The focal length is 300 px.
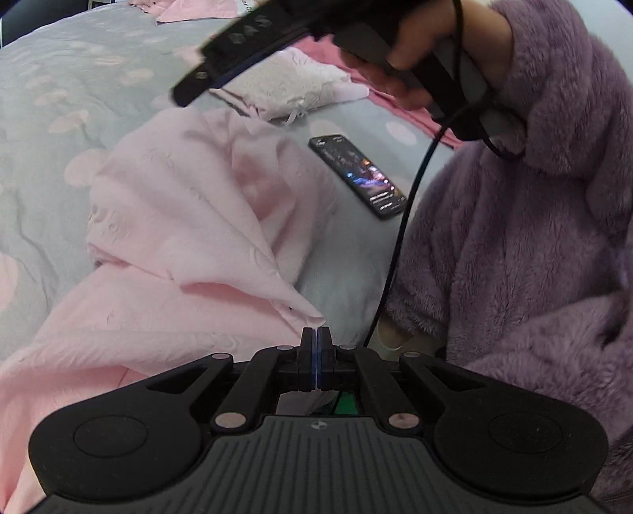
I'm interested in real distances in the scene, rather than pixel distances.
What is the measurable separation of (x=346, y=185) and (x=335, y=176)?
0.019 metres

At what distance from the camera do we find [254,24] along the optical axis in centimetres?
11.7

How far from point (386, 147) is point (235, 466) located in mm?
494

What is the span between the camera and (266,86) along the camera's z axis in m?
0.359

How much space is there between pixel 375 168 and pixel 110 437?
415mm

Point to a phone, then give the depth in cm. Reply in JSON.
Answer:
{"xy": [358, 176], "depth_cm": 37.4}

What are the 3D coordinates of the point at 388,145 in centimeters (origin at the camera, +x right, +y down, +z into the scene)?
(11.8, -20.4, 46.7)

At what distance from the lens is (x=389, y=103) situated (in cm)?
58.1

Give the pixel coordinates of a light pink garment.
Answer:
(186, 222)

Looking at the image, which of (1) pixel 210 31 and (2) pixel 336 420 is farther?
(1) pixel 210 31

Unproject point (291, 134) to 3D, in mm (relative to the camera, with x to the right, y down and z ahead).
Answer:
(-39, -184, 387)

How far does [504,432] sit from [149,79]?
602mm

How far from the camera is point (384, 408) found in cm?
6.4

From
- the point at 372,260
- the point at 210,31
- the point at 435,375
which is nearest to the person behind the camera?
the point at 435,375

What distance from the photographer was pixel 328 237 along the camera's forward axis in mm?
307

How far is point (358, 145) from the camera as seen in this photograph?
43.2cm

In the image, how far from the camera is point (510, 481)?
0.035 metres

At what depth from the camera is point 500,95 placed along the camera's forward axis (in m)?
0.145

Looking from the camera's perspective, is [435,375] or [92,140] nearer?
[435,375]
